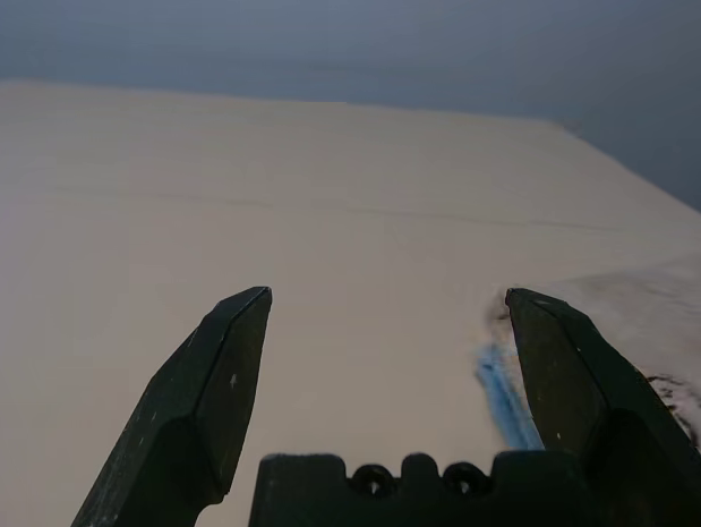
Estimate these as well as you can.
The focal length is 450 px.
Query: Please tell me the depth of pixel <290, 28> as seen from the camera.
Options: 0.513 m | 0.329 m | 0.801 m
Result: 0.801 m
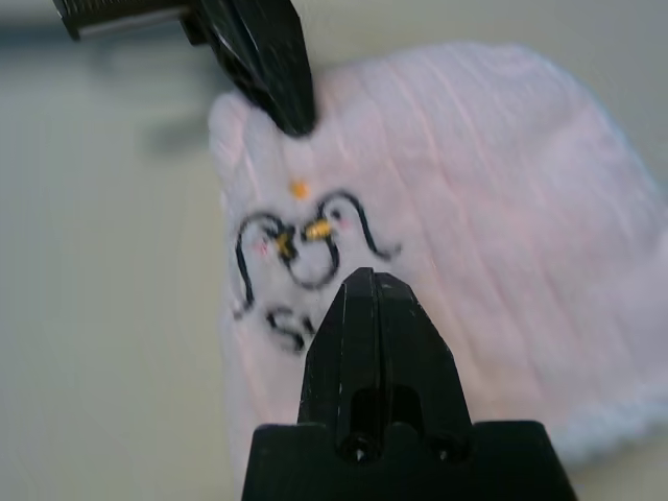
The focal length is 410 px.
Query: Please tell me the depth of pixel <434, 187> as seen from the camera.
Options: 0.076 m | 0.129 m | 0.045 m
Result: 0.129 m
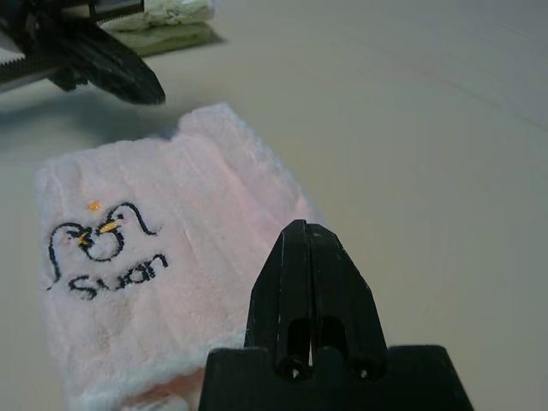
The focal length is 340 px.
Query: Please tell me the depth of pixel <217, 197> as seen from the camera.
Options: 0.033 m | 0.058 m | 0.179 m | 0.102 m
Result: 0.179 m
